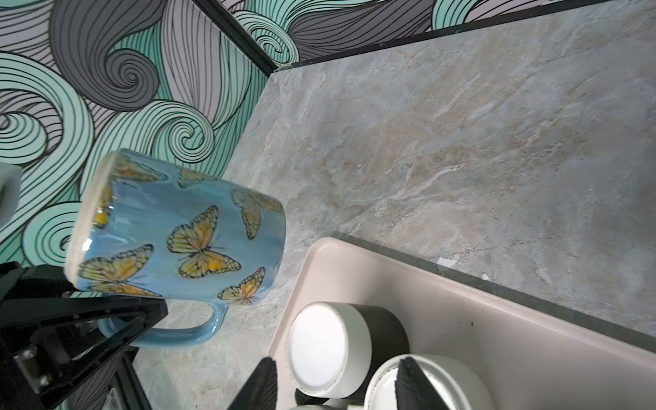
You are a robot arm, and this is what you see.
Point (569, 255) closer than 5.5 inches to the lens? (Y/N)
N
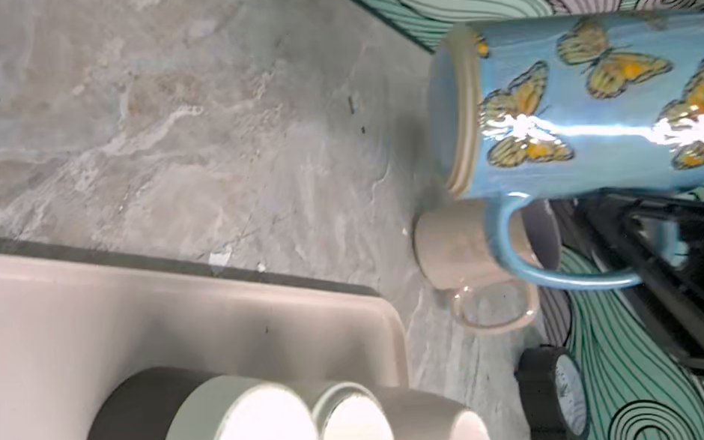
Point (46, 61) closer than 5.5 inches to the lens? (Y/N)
N
